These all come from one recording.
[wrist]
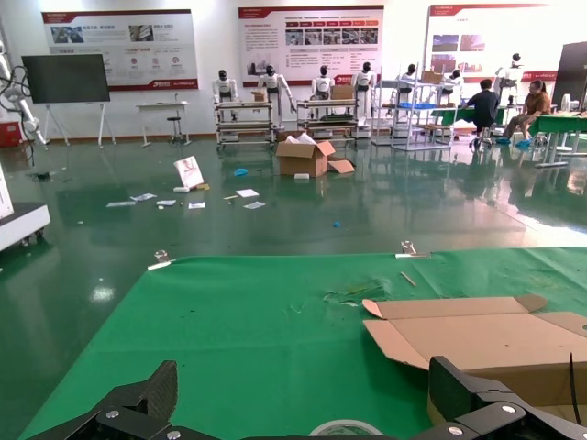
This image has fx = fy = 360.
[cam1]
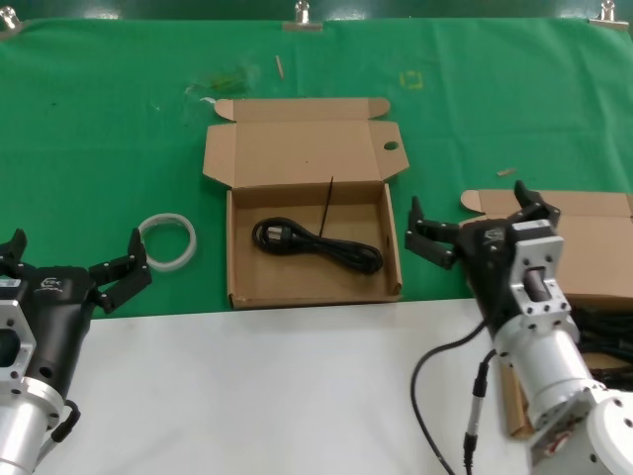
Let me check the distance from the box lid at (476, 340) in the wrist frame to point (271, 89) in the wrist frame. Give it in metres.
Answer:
5.36 metres.
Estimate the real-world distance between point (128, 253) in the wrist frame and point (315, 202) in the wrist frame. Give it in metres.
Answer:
1.73 metres.
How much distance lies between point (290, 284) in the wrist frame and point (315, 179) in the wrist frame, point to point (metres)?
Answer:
3.52 metres.
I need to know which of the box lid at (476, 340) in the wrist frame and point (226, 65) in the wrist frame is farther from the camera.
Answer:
Point (226, 65) in the wrist frame.
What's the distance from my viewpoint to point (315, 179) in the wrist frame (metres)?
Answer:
4.17 metres.
